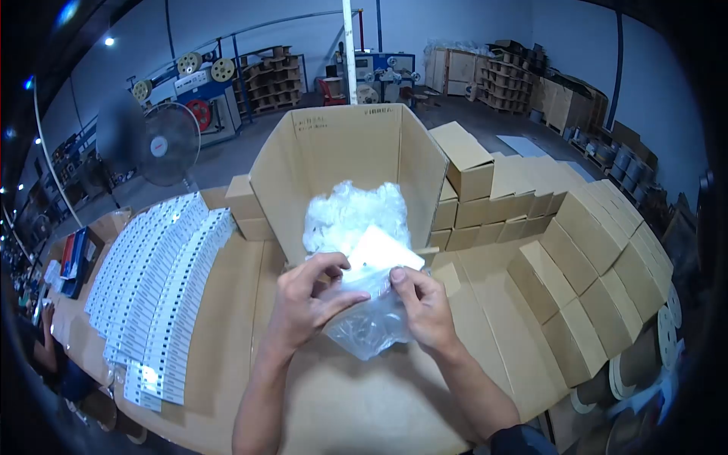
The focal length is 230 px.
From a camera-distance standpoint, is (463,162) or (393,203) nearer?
(463,162)

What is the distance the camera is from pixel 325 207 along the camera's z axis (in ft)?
2.173

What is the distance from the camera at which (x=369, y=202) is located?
688mm

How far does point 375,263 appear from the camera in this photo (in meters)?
0.296

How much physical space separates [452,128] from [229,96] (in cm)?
498.1

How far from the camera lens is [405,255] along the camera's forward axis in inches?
11.73

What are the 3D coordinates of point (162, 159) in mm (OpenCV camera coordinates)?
(-1004, -349, 842)

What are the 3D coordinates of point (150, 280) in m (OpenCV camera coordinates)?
(-0.580, 0.147, 0.443)

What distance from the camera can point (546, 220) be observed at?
615 mm

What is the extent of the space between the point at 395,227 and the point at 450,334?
0.417m

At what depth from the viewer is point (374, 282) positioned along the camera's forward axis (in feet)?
0.883

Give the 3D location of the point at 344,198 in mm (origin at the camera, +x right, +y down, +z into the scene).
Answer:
(-40, -84, 659)

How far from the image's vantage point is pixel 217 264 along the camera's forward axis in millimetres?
657

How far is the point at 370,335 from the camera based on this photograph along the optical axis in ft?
0.906

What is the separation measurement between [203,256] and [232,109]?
4.635m

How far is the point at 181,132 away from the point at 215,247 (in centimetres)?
71.0

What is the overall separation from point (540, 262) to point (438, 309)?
47.7 centimetres

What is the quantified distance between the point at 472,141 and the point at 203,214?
0.857 meters

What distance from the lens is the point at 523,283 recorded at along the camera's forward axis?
0.516 meters
